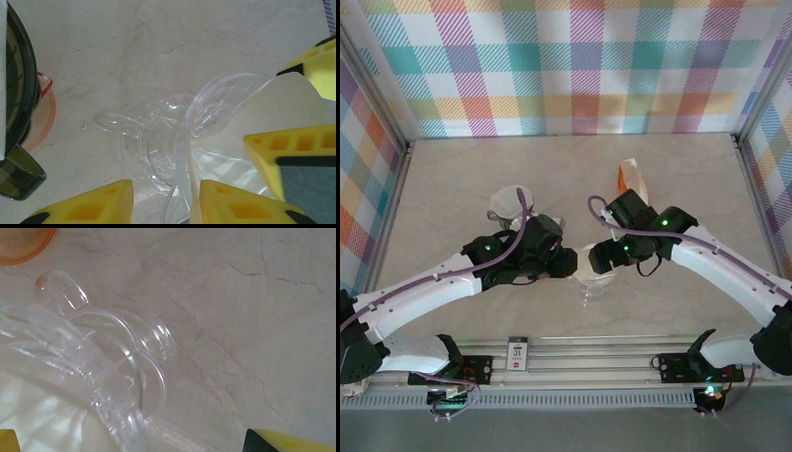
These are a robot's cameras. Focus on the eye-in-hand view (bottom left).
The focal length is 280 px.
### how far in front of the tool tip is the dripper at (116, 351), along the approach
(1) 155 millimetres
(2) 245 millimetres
(1) 155 millimetres

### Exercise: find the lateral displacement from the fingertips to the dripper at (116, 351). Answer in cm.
1.2 centimetres to the left.

